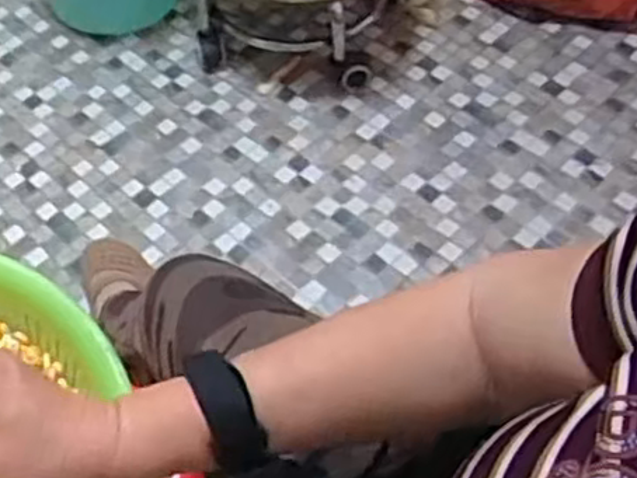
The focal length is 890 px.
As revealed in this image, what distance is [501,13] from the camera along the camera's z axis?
1496 millimetres

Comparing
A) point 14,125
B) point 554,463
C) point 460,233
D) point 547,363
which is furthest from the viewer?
point 14,125

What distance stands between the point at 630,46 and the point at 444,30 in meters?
0.29

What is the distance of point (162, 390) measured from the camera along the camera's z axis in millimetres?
451

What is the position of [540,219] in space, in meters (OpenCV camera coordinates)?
(0.306, -0.028, 1.275)

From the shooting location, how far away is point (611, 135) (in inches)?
53.82

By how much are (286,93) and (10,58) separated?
48.7 cm

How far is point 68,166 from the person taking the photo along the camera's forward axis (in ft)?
4.44

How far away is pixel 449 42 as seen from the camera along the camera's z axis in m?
1.49

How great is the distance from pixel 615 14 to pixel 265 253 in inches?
27.48

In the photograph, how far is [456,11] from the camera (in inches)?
60.16

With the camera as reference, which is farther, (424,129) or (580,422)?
(424,129)

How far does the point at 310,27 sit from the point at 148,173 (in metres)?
0.40

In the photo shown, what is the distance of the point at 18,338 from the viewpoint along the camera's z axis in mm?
553

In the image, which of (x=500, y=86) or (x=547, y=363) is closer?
(x=547, y=363)

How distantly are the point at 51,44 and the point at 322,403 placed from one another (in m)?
1.22

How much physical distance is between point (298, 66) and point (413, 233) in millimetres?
350

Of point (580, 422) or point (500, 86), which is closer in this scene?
point (580, 422)

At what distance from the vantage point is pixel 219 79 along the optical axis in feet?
4.76

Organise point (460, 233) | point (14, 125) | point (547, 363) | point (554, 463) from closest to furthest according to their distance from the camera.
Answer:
1. point (554, 463)
2. point (547, 363)
3. point (460, 233)
4. point (14, 125)

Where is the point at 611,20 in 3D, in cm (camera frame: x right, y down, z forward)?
(46.4, -35.0, 147.9)

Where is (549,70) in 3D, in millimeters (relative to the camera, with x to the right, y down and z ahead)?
(359, -265, 1443)

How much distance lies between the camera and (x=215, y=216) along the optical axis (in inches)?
50.88
